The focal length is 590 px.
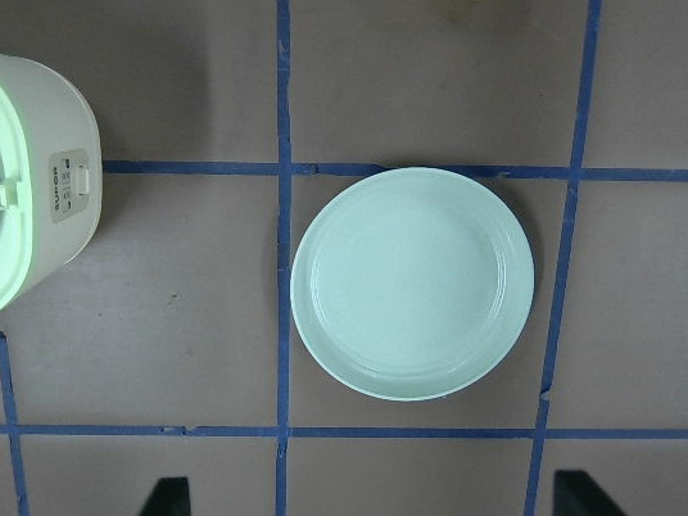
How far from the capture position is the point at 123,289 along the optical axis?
49.6 cm

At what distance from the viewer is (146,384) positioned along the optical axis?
1.700ft

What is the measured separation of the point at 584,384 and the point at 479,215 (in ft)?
0.624

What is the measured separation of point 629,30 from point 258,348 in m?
0.390

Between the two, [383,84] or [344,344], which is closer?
[383,84]

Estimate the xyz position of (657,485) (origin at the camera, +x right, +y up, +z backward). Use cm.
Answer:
(29.6, -21.5, -56.2)

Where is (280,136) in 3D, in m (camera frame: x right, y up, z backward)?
(-0.050, 0.096, -0.469)

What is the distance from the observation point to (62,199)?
1.197 ft

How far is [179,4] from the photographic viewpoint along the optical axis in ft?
1.452

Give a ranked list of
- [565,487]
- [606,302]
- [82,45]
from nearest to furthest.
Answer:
[565,487]
[82,45]
[606,302]

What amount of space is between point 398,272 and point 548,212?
0.133 meters

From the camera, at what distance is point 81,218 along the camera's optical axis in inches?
16.13

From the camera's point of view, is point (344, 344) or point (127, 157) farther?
point (344, 344)

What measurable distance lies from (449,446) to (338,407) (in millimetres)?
110

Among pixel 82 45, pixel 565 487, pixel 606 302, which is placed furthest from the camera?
pixel 606 302

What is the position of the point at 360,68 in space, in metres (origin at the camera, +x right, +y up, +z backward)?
(0.012, 0.145, -0.458)

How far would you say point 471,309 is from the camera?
50.1 centimetres

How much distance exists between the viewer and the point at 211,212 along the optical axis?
482mm

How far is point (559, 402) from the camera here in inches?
21.11

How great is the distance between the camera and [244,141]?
0.469 m

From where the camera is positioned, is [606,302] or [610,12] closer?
[610,12]

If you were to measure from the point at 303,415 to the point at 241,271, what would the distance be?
14.3 cm

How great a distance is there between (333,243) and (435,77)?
5.94 inches
